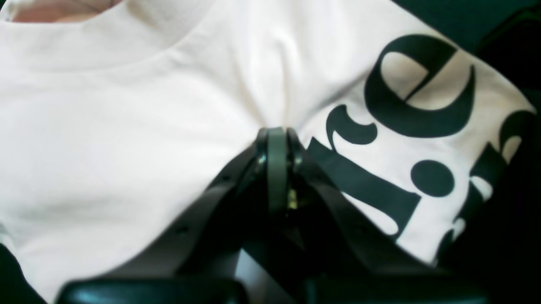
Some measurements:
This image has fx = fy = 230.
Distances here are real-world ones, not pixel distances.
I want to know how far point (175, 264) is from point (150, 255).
Somewhere around 0.009 metres.
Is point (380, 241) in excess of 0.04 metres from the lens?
Yes
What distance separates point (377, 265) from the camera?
About 0.052 metres.
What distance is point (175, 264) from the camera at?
Approximately 0.052 metres.
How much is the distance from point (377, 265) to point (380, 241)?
roughly 0.009 metres
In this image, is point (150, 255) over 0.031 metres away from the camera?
Yes
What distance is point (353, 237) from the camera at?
Maybe 0.060 metres.
